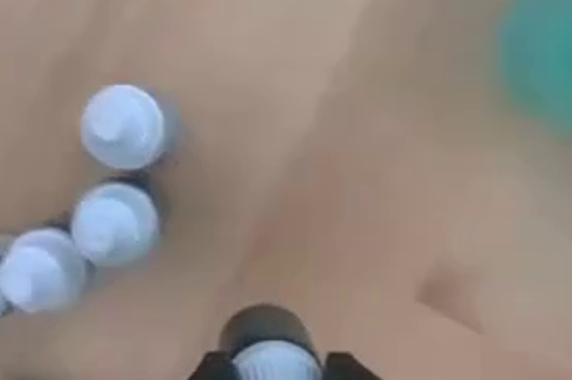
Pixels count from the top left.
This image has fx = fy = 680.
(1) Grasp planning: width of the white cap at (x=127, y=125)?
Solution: Maybe 1.9 centimeters.
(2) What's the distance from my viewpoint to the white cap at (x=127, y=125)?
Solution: Its depth is about 13.5 centimeters.
